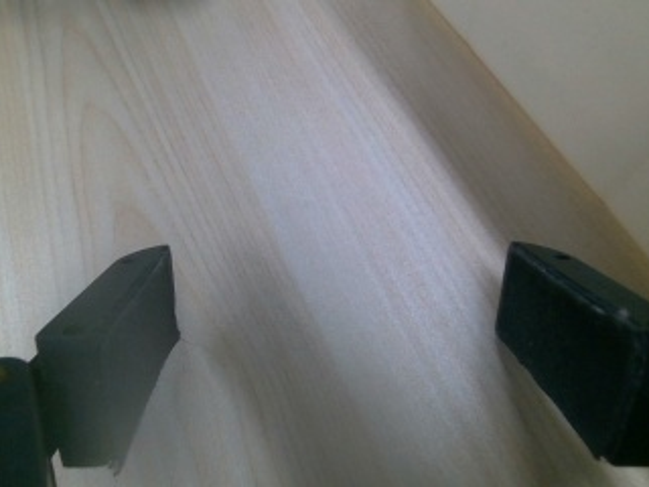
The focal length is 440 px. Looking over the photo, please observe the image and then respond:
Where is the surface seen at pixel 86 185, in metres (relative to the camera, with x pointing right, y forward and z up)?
(-0.073, 0.131, 0.018)

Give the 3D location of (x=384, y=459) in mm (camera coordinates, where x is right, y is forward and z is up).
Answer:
(13, 98, -48)

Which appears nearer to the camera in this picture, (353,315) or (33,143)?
(353,315)

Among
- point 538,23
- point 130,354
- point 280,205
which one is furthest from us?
point 280,205

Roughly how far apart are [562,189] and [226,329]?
94mm

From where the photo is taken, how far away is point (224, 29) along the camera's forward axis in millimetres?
149

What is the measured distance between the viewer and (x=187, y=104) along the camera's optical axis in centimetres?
13.9

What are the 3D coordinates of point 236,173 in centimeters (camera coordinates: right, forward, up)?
(-2.6, 12.8, 2.0)

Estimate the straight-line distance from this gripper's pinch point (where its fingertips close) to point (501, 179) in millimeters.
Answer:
51

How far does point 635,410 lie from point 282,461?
6.9cm

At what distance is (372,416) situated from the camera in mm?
101

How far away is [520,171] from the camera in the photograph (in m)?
0.120

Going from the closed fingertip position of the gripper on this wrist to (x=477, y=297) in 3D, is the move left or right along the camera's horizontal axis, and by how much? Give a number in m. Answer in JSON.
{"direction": "right", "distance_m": 0.035}

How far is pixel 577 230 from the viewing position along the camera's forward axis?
113 mm

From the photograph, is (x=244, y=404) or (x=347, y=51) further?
(x=347, y=51)

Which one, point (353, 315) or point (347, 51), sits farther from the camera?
point (347, 51)

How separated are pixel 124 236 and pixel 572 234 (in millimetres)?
119

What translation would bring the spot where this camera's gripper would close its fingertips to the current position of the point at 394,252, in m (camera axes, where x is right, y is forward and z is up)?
(0.016, 0.002, 0.004)

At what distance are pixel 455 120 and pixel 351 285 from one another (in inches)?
2.23

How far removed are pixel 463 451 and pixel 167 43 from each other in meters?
0.151

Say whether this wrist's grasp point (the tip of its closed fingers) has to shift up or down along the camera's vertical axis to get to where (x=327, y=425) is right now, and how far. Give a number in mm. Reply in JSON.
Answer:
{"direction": "down", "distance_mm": 35}

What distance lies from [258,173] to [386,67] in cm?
5.2

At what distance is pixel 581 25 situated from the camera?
0.299 ft

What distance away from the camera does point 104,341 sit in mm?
63

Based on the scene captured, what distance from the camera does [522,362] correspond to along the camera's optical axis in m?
0.095

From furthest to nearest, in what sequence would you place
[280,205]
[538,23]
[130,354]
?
[280,205] > [538,23] > [130,354]

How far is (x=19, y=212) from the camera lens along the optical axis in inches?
5.08
